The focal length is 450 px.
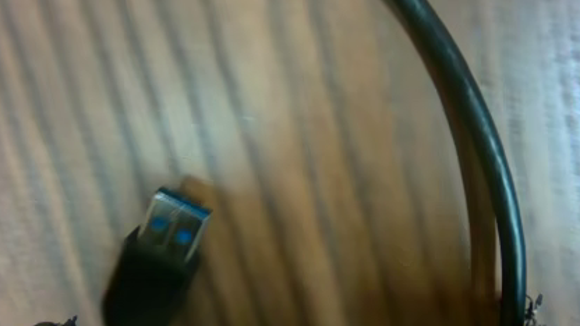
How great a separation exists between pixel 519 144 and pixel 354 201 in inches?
1.38

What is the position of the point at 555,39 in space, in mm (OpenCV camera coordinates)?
(51, -23, 86)

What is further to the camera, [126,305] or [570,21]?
[126,305]

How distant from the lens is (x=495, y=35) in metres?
0.09

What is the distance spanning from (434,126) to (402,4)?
0.97 inches

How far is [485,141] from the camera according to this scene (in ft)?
0.29

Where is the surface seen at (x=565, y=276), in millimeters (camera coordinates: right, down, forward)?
(59, 24, 94)

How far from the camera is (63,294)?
0.11 meters

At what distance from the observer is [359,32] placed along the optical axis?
9.1 centimetres

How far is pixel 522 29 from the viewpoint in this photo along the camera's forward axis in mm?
86

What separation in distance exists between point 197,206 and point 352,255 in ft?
0.12

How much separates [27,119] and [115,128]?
21 millimetres

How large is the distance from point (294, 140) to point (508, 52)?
0.04m

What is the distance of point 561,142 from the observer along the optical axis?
8.9 cm

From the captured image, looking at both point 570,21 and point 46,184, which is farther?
point 46,184

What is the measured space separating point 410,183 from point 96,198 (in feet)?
0.23

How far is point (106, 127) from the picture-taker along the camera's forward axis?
102 millimetres

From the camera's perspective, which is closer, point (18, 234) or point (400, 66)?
point (400, 66)

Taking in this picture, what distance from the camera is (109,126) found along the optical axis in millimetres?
102

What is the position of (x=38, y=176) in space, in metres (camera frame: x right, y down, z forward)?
(-0.059, 0.003, 0.107)

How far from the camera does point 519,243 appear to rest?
0.09 m
